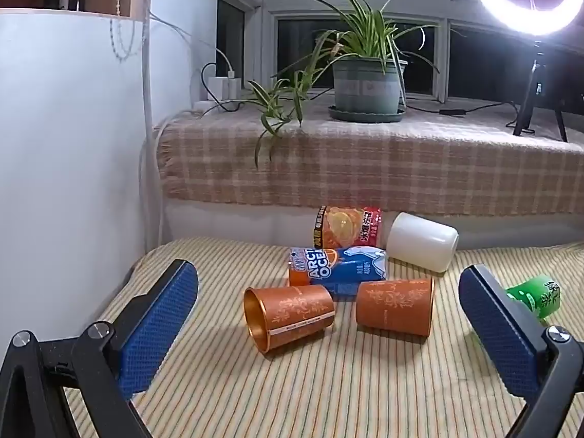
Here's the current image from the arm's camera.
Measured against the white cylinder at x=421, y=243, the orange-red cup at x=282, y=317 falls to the left in the image.
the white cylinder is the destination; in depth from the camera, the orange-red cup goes farther
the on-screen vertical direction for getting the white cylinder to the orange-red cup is down
